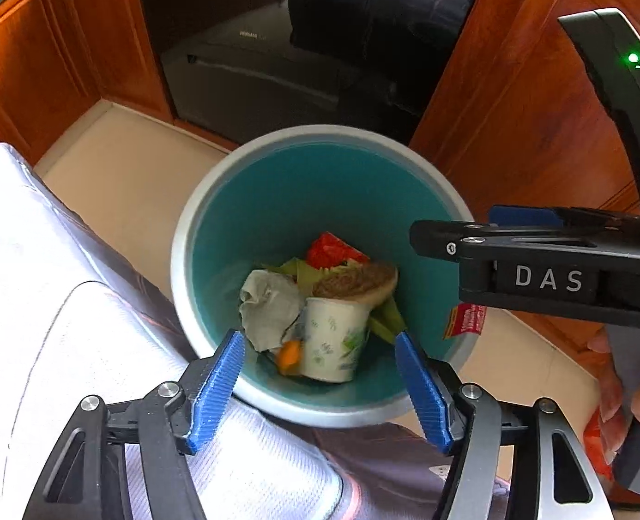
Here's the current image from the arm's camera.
Question: Guess how far the spot at pixel <129, 243> is from the lens.
1) 40.5 centimeters
2) 58.7 centimeters
3) 27.9 centimeters
4) 85.2 centimeters
Answer: 2)

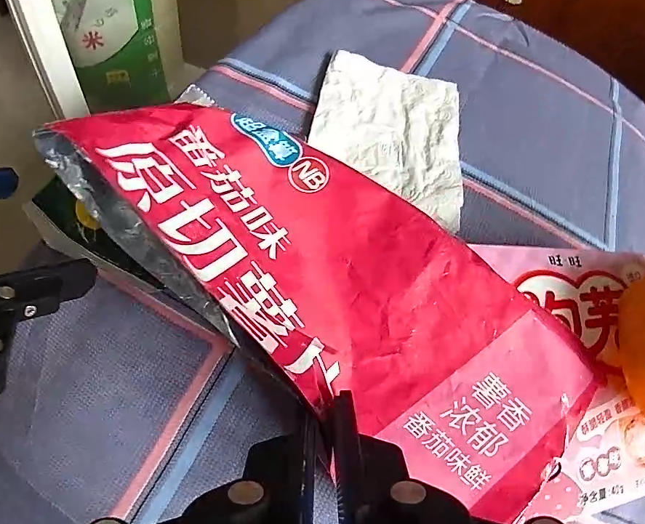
Question: Guess how far the spot at pixel <449, 464> is from the lens.
1) 8.5 centimeters
2) 17.6 centimeters
3) 6.0 centimeters
4) 12.2 centimeters
Answer: 4)

